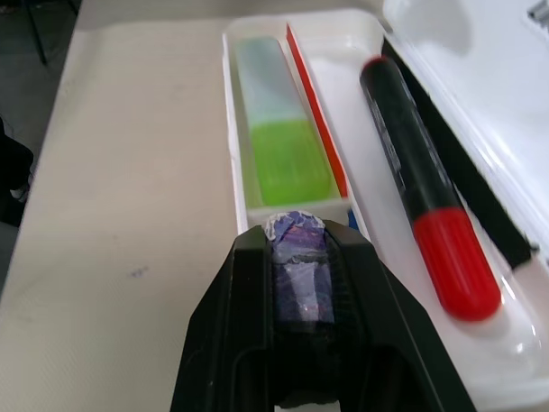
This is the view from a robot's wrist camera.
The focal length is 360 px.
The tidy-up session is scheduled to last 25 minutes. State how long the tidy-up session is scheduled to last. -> 25 minutes
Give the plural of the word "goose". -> Geese
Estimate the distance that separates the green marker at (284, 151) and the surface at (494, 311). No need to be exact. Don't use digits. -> nine centimetres
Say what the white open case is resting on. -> A pale table
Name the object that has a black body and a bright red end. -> A marker
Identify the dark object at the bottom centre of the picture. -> It is the black gripper, with a worn purple and white patch at its tip.
